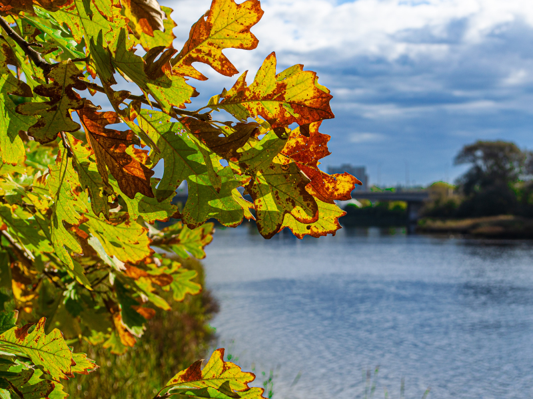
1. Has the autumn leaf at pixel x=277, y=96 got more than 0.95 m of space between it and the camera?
No
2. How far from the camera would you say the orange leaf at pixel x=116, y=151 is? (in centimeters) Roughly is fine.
Roughly 69 cm
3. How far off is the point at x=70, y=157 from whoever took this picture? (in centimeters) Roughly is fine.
Roughly 76 cm
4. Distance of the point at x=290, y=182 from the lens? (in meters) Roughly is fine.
Roughly 0.70 m
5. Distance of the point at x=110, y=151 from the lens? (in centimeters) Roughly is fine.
Roughly 70 cm
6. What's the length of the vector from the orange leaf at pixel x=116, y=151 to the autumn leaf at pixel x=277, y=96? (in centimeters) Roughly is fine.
Roughly 17 cm
